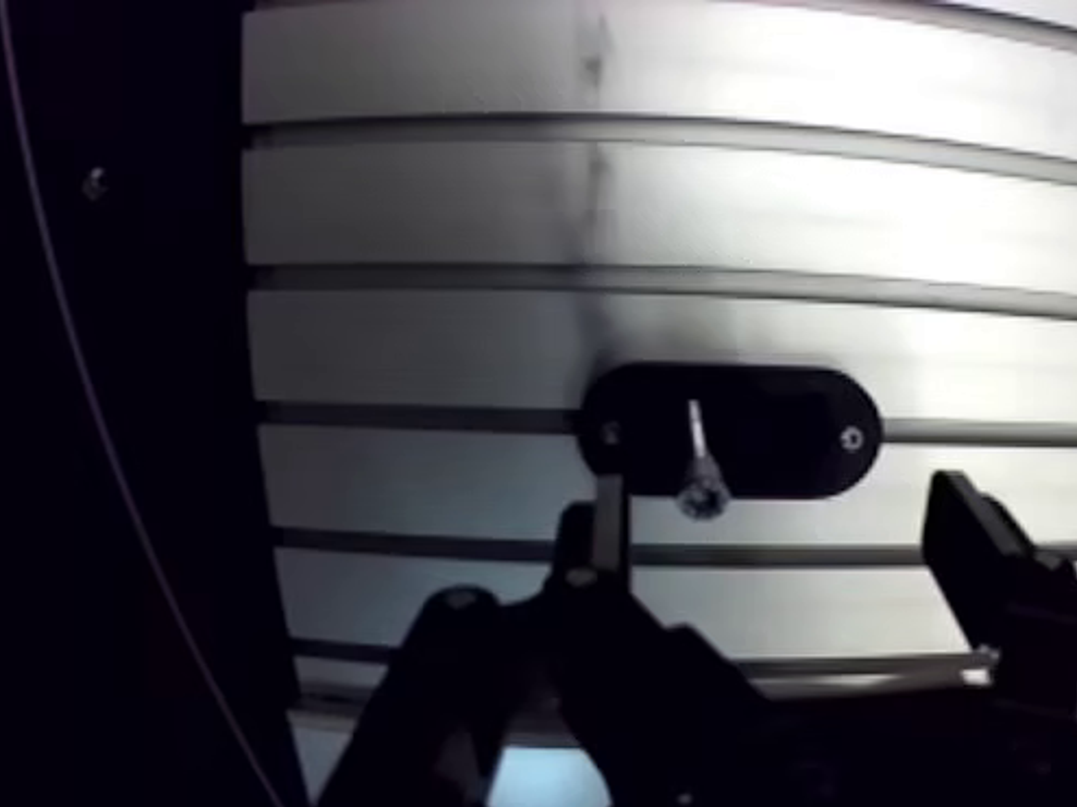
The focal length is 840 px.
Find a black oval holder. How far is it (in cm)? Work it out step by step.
Location: (790, 415)
Edges: (574, 426), (883, 436)
Span in pixels = √((883 − 574)² + (436 − 426)²) = 309 px
Physical span ≈ 10.6 cm
Depth = focal length × physical span ÷ span in pixels = 840 × 10.6 ÷ 309 = 28.8 cm
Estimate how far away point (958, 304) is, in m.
0.28
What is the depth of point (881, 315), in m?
0.28
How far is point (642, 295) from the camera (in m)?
0.28
